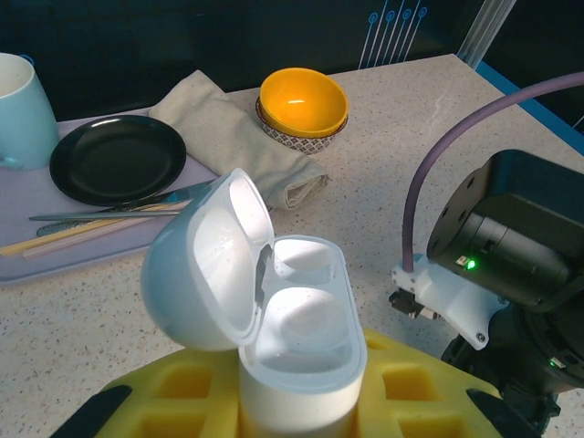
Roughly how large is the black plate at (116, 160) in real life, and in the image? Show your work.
Actual span ~ 14.8 cm
Edges: (53, 178), (182, 141)
Span in pixels = sqrt((182 - 53)**2 + (178 - 141)**2) = 134 px
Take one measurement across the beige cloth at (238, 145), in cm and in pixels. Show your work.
Actual span ~ 8.0 cm
Edges: (217, 173), (256, 123)
Span in pixels = sqrt((256 - 217)**2 + (173 - 123)**2) = 63 px
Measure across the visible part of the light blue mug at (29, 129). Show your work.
Actual span ~ 11.6 cm
Edges: (29, 62), (29, 169)
Span in pixels = 169 - 62 = 107 px
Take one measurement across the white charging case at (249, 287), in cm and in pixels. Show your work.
Actual span ~ 4.8 cm
Edges: (184, 209), (352, 411)
Span in pixels = sqrt((352 - 184)**2 + (411 - 209)**2) = 263 px
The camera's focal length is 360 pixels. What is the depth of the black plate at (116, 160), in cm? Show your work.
Depth = focal length * actual span / span in pixels = 360 * 14.8 / 134 = 39.8 cm
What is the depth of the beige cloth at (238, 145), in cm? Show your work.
Depth = focal length * actual span / span in pixels = 360 * 8.0 / 63 = 45.7 cm
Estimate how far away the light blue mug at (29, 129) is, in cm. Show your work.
Depth = focal length * actual span / span in pixels = 360 * 11.6 / 107 = 39.0 cm
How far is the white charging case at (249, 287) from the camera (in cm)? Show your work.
Depth = focal length * actual span / span in pixels = 360 * 4.8 / 263 = 6.6 cm
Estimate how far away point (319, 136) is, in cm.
42.2
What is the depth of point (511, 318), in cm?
22.2
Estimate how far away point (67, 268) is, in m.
0.35
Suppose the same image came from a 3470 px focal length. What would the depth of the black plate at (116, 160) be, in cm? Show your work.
Depth = focal length * actual span / span in pixels = 3470 * 14.8 / 134 = 383.3 cm
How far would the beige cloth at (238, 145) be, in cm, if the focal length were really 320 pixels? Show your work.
Depth = focal length * actual span / span in pixels = 320 * 8.0 / 63 = 40.6 cm
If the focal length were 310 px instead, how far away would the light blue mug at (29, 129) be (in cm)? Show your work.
Depth = focal length * actual span / span in pixels = 310 * 11.6 / 107 = 33.6 cm
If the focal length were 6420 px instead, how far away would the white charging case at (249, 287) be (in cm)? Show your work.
Depth = focal length * actual span / span in pixels = 6420 * 4.8 / 263 = 117.2 cm
